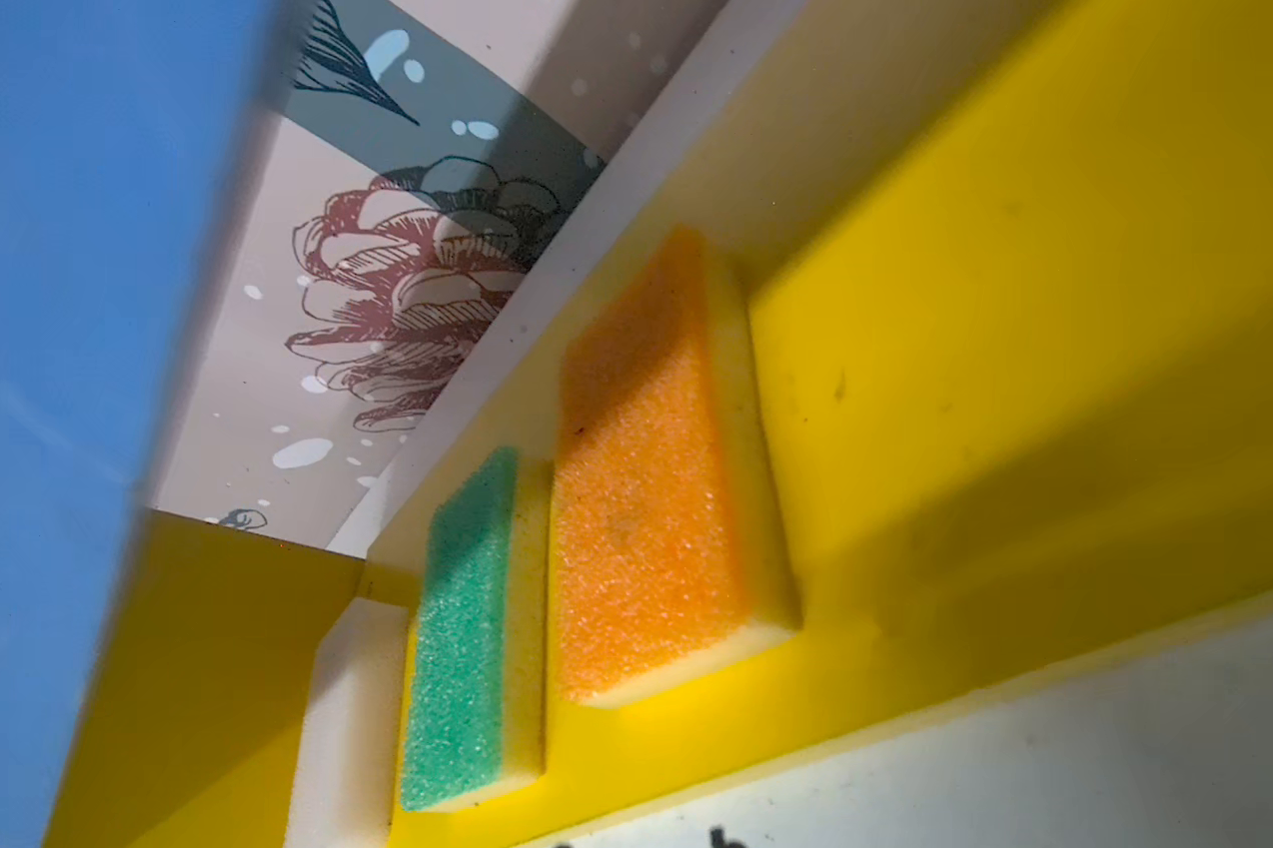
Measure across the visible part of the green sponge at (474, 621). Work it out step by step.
Real span ≈ 11.6 cm
Endpoints: (470, 805), (478, 468)
Span in pixels = √((478 - 470)² + (805 - 468)²) = 337 px
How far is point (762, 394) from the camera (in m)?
0.18
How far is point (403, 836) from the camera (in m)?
0.29
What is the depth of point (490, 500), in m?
0.25
